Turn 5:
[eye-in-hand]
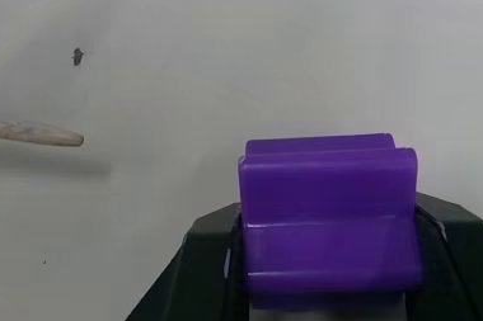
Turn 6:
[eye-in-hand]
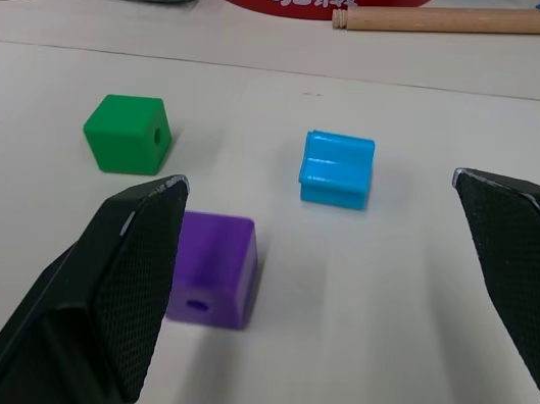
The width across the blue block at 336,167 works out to 3.1 cm.
